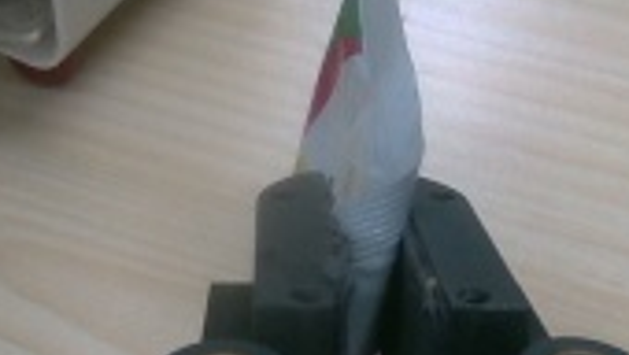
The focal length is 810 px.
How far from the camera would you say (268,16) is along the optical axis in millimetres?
225

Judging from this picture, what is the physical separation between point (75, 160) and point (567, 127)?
0.395 feet

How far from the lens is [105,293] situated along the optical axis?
156 millimetres

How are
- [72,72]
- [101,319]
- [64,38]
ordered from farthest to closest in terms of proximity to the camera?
[72,72]
[64,38]
[101,319]

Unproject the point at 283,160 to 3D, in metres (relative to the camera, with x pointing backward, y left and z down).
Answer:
(-0.187, 0.007, -0.004)

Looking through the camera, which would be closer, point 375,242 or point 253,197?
point 375,242

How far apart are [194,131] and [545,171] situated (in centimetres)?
8.4

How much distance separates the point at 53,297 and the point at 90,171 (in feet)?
0.113

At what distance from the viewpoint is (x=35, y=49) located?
0.175 m

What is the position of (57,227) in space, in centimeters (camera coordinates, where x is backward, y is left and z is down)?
(-16.7, 5.4, 1.0)

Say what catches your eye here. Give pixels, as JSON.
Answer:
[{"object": "packet", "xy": [368, 105]}]

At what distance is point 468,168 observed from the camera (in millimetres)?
191

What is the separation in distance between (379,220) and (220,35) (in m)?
0.138

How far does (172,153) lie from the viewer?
185 millimetres

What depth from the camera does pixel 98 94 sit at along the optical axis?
0.644ft

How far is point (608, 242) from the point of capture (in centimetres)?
17.9

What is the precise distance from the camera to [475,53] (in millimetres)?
222

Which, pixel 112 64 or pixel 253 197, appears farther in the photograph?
pixel 112 64
